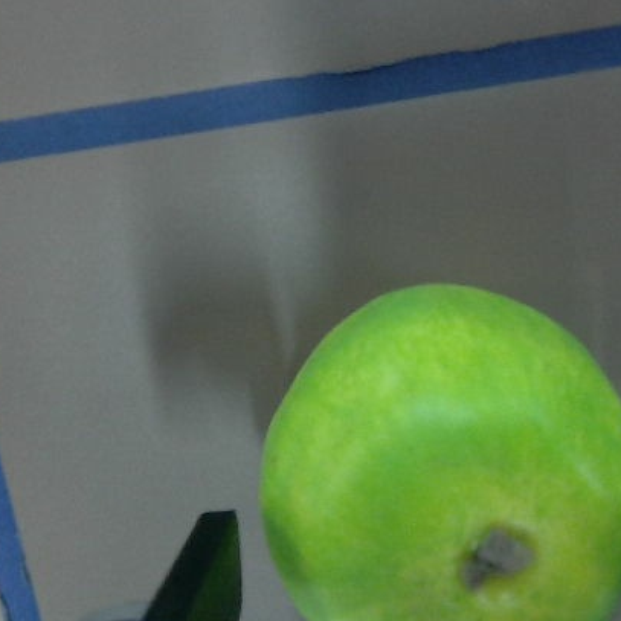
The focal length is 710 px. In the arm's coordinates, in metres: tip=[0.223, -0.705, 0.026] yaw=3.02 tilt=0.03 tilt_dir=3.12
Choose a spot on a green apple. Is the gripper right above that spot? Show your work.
Green apple: at (455, 479)
Where the gripper would land: (451, 523)
Offset right in the picture ≈ -0.003 m
Offset up in the picture ≈ 0.026 m
Picture right, in the arm's axes = (cos(yaw), sin(yaw)) = (cos(3.02), sin(3.02)) = (-0.993, 0.121)
Picture up, in the arm's axes = (-sin(yaw), cos(yaw)) = (-0.121, -0.993)
Move = offset right × picture right + offset up × picture up = -0.003 × (-0.993, 0.121) + 0.026 × (-0.121, -0.993) = (0.000, -0.026) m
Goal = tip + move = (0.223, -0.705) + (0.000, -0.026) = (0.223, -0.731) m
Length of the move = √(0.000² + (-0.026)²) = 0.026 m
Lined up (within 0.02 m)? 0.026 ≥ 0.02, so no
